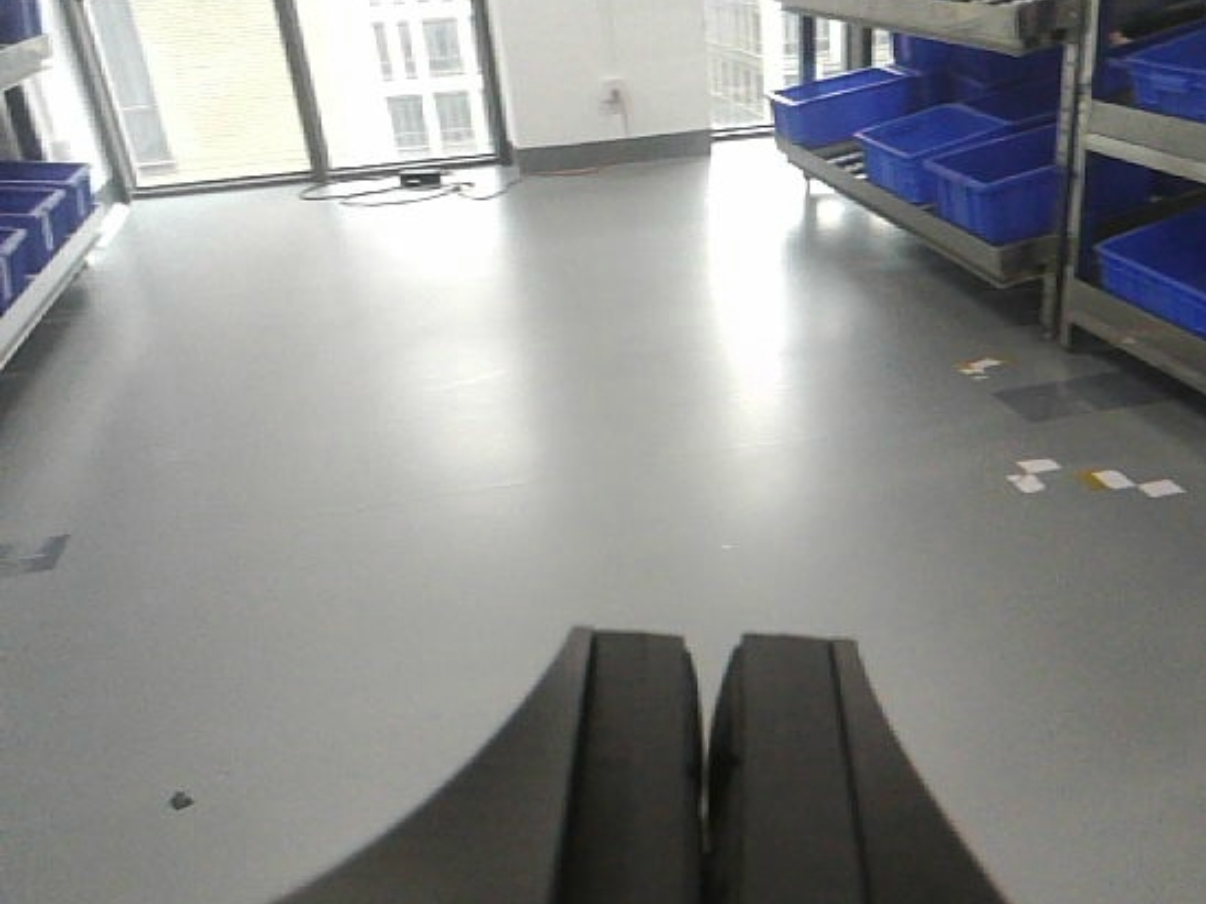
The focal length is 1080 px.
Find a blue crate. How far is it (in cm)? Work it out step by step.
Pixel: (815, 113)
Edge pixels: (775, 125), (918, 87)
Apparent size = sqrt((918 - 775)^2 + (125 - 87)^2) = 148 px
Physical size ≈ 51.0 cm
Depth = focal length * physical size / apparent size = 1080 * 51.0 / 148 = 372.2 cm
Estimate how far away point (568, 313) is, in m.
2.990
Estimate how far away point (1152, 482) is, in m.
1.978
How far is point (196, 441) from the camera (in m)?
2.354
